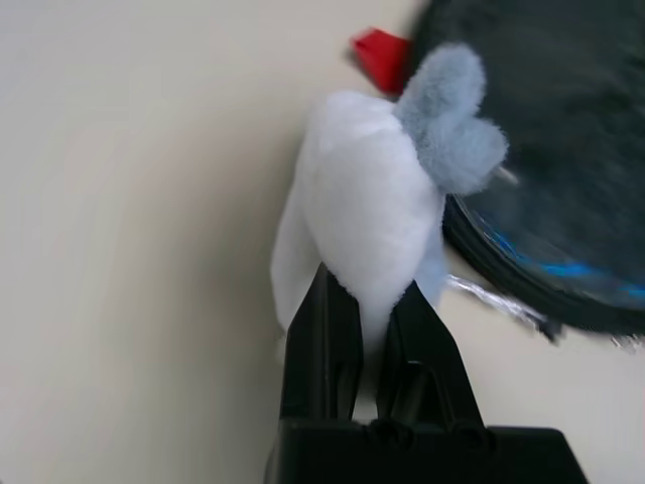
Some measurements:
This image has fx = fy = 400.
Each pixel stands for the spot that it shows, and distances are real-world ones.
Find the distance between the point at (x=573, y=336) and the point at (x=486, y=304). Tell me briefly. Roughly 3.6 centimeters.
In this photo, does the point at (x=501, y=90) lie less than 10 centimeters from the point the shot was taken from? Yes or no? No
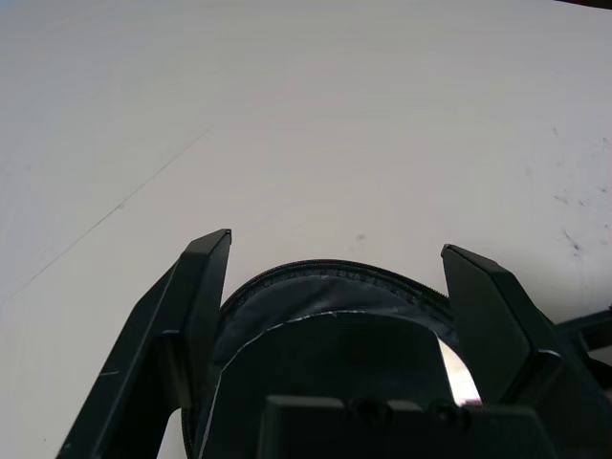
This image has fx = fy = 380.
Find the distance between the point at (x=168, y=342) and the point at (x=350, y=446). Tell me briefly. Roughly 4.3 centimeters.
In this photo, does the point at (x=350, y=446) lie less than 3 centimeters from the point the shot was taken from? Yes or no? No
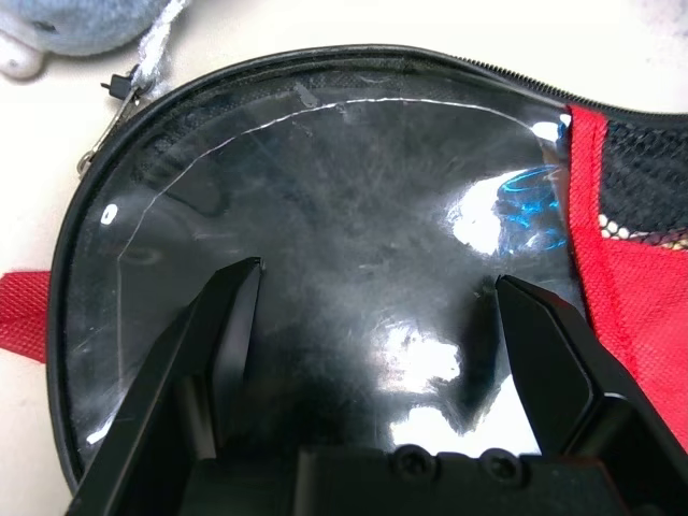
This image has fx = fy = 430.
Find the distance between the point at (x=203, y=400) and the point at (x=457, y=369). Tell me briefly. Roughly 8.3 centimeters.
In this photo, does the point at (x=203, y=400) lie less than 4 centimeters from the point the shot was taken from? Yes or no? No
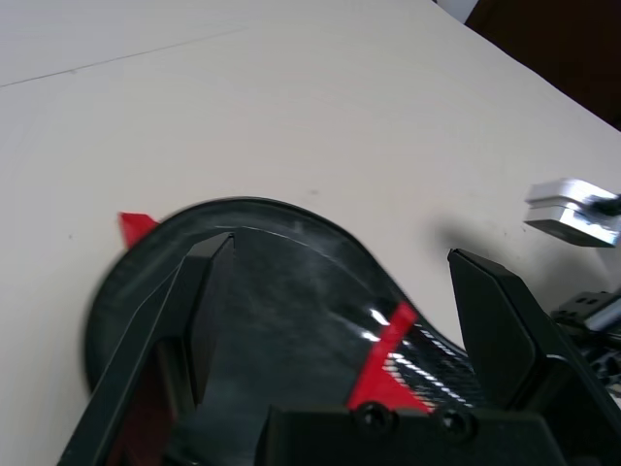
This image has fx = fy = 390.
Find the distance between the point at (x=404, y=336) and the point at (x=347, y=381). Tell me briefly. Roughly 5.4 centimeters.
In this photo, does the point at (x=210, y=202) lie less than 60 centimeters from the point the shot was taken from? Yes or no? Yes
